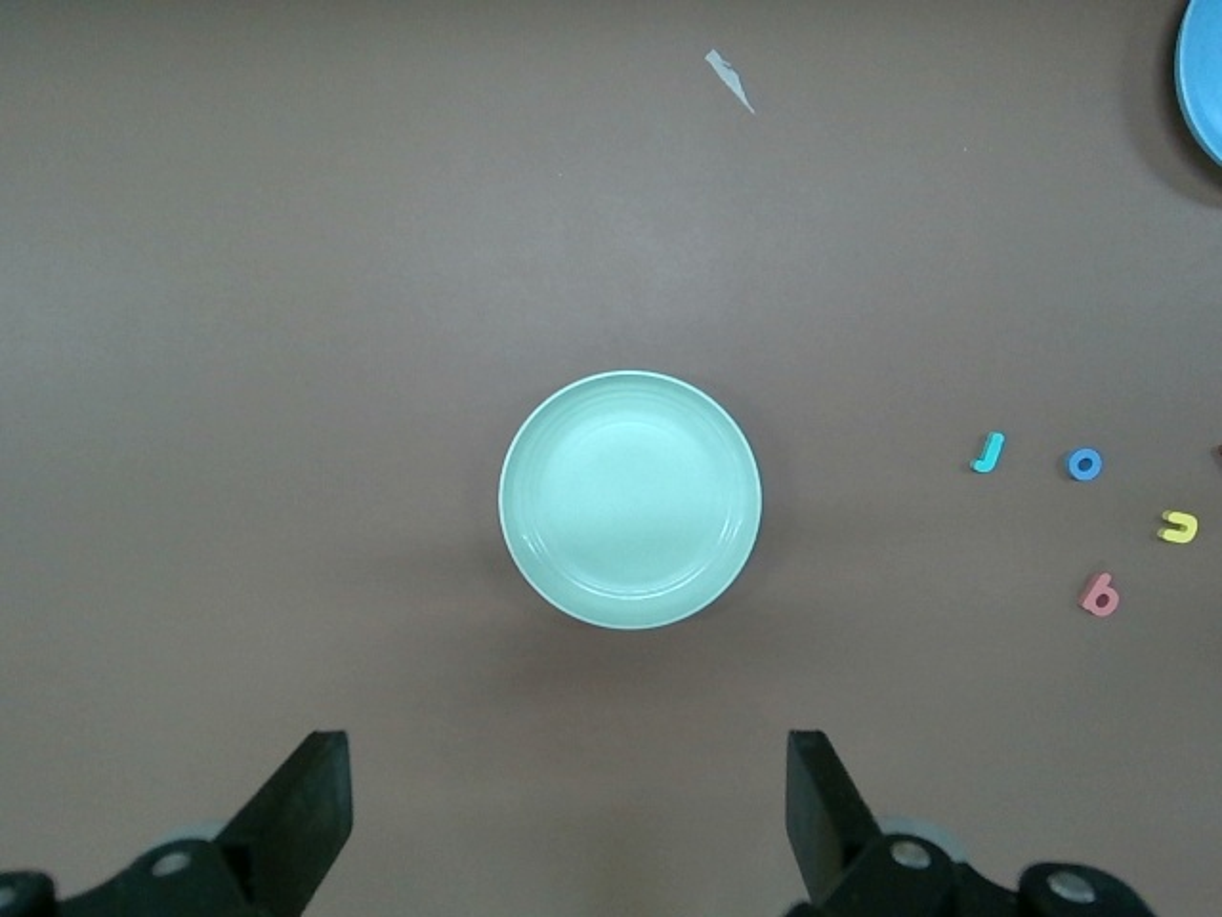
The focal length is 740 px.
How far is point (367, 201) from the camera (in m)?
0.553
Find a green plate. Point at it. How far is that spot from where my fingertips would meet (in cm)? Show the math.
Where the fingertips would meet: at (570, 746), depth ≈ 16.4 cm
Green plate: at (631, 478), depth ≈ 57.7 cm
Ahead = object depth - fingertip depth = 57.7 - 16.4 = 41.3 cm
Right of the fingertips ≈ 2.1 cm
Down from the fingertips ≈ -5.3 cm
Total distance = sqrt(ahead^2 + right^2 + down^2) = sqrt(41.3^2 + 2.1^2 + (-5.3)^2) = 41.7 cm
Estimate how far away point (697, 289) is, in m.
0.560
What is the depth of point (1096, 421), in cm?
57.0
